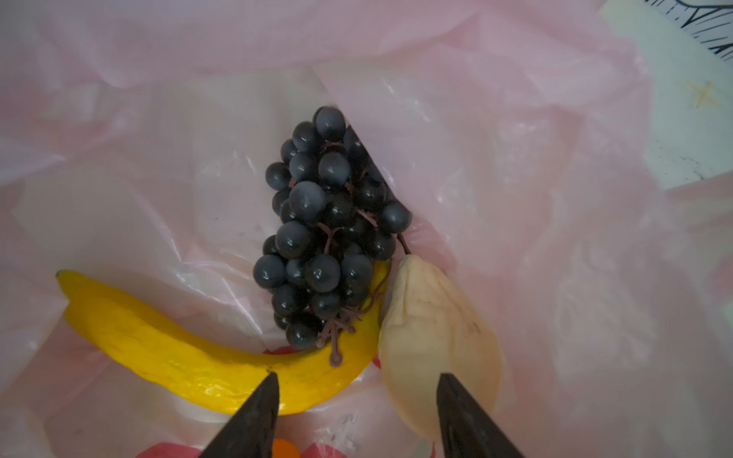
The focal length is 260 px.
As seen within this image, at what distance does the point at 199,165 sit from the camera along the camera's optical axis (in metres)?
0.185

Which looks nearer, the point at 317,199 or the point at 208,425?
the point at 317,199

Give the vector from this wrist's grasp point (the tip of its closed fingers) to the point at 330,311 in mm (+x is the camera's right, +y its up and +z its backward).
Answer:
(-15, 14, -49)

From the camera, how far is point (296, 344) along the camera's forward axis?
150 millimetres

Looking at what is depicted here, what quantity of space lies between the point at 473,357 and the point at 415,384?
30mm

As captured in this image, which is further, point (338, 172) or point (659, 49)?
point (659, 49)

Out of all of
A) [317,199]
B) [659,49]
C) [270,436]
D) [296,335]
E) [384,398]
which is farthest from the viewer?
[659,49]

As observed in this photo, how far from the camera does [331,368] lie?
152mm

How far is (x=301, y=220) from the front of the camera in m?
0.133

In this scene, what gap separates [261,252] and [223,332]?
0.175ft

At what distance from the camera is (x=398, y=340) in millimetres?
131

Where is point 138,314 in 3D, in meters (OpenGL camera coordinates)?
(-0.124, -0.038, -0.144)

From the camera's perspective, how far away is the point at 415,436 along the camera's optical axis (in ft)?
0.553

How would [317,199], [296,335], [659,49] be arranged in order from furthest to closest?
[659,49]
[296,335]
[317,199]

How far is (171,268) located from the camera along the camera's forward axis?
17.3cm

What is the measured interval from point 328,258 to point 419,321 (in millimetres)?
56

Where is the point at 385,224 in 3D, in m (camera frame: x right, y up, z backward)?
(0.015, 0.009, -0.145)

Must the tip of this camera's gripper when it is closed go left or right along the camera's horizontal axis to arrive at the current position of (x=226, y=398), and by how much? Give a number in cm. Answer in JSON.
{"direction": "left", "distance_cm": 7.0}

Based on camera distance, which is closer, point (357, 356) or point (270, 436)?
point (270, 436)

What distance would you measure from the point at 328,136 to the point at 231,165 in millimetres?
84

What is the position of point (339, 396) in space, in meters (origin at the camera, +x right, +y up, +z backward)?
(-0.013, -0.096, -0.170)

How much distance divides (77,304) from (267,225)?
106mm

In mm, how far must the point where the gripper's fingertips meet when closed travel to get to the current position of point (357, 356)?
63

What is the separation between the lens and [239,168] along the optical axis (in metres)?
0.188

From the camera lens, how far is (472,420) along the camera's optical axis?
6.9 centimetres

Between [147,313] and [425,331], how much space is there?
0.513ft

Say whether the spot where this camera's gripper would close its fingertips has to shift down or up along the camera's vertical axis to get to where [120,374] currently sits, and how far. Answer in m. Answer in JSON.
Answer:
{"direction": "down", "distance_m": 0.027}
